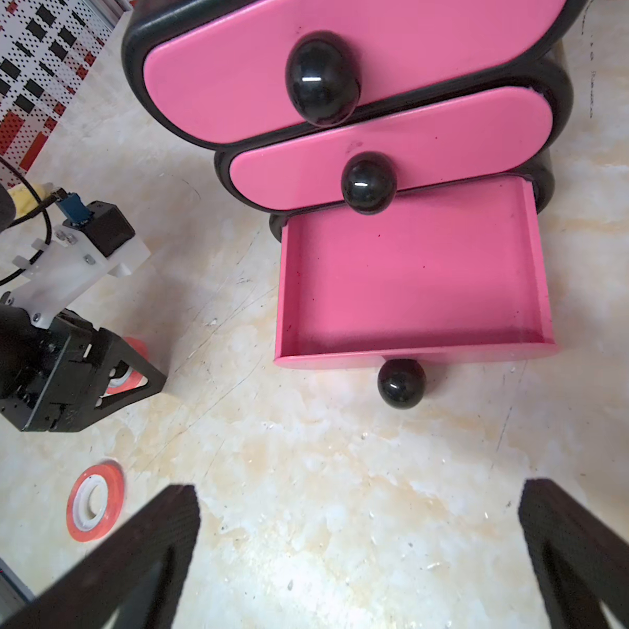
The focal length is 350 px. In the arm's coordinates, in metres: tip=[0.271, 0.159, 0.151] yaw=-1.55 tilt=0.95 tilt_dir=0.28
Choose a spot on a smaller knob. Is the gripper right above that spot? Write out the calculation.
Smaller knob: at (367, 177)
Where the gripper would land: (434, 498)
Gap right in the picture ≈ -0.006 m
Gap up in the picture ≈ 0.143 m
Picture right, in the arm's axes = (cos(yaw), sin(yaw)) = (cos(-1.55), sin(-1.55)) = (0.021, -1.000)
Picture up, in the arm's axes = (-sin(yaw), cos(yaw)) = (1.000, 0.021)
Move = gap right * picture right + gap up * picture up = -0.006 * (0.021, -1.000) + 0.143 * (1.000, 0.021) = (0.143, 0.009) m
Target = tip + move = (0.271, 0.159) + (0.143, 0.009) = (0.414, 0.168) m
Distance to move = sqrt(0.143^2 + 0.009^2) = 0.143 m
Lined up (within 0.02 m)? 0.143 >= 0.02, so no
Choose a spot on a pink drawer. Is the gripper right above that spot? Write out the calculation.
Pink drawer: at (478, 134)
Where the gripper would land: (434, 498)
Gap right in the picture ≈ 0.052 m
Gap up in the picture ≈ 0.153 m
Picture right, in the arm's axes = (cos(yaw), sin(yaw)) = (cos(-1.55), sin(-1.55)) = (0.021, -1.000)
Picture up, in the arm's axes = (-sin(yaw), cos(yaw)) = (1.000, 0.021)
Move = gap right * picture right + gap up * picture up = 0.052 * (0.021, -1.000) + 0.153 * (1.000, 0.021) = (0.154, -0.049) m
Target = tip + move = (0.271, 0.159) + (0.154, -0.049) = (0.425, 0.110) m
Distance to move = sqrt(0.154^2 + (-0.049)^2) = 0.162 m
Lined up (within 0.02 m)? 0.162 >= 0.02, so no
